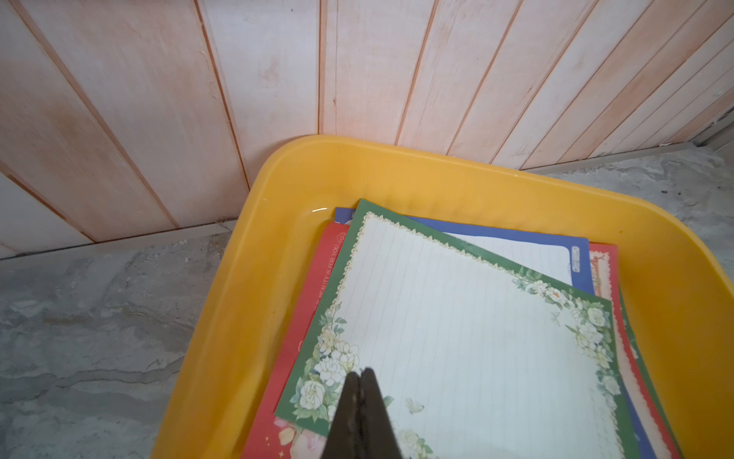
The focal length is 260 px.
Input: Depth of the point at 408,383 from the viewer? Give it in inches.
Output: 6.9 inches from the camera.
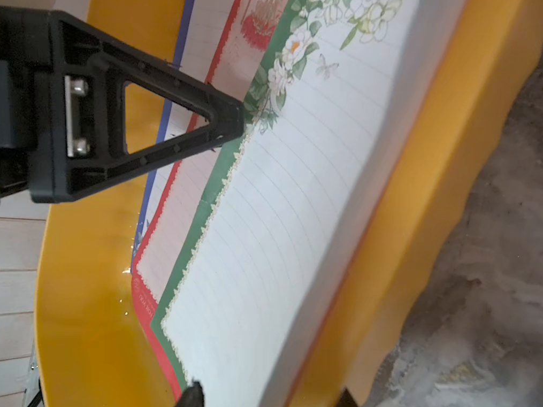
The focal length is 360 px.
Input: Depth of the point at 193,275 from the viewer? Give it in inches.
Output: 8.5 inches from the camera.
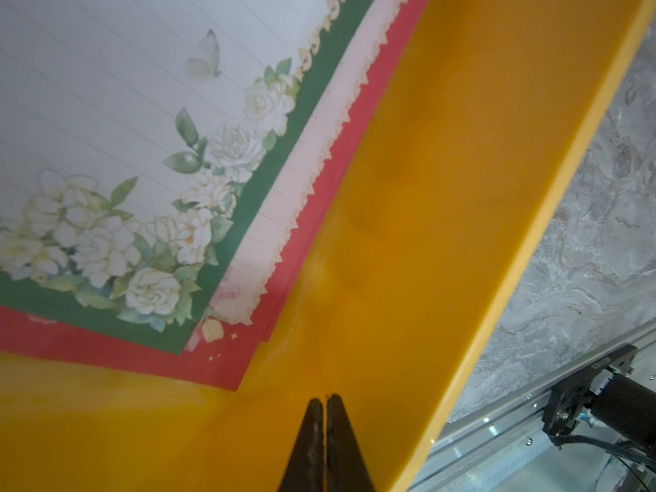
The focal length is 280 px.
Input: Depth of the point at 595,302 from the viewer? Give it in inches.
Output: 11.4 inches from the camera.
